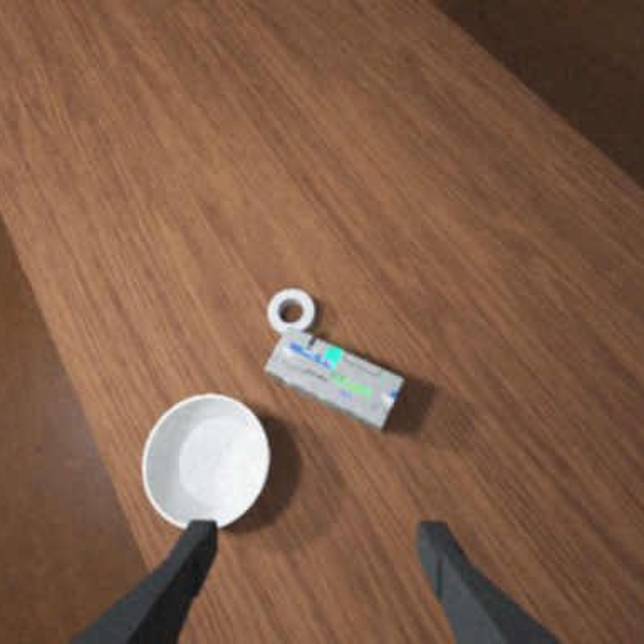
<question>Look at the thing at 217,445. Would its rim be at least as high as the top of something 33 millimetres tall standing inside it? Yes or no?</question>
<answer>Yes</answer>
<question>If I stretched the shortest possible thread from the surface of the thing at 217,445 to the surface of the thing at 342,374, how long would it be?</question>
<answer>About 42 millimetres</answer>
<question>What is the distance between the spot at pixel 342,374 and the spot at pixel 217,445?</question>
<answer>About 164 millimetres</answer>
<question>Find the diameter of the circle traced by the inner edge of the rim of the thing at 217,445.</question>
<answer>About 120 millimetres</answer>
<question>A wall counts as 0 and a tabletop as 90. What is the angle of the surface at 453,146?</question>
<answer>About 90 deg</answer>
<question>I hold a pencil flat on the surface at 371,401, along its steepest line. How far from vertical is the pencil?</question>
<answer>About 90 deg</answer>
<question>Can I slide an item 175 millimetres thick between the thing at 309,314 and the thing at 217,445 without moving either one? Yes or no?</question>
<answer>No</answer>
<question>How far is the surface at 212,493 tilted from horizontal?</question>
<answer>About 0 deg</answer>
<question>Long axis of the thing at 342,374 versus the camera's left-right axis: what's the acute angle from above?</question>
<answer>About 27 deg</answer>
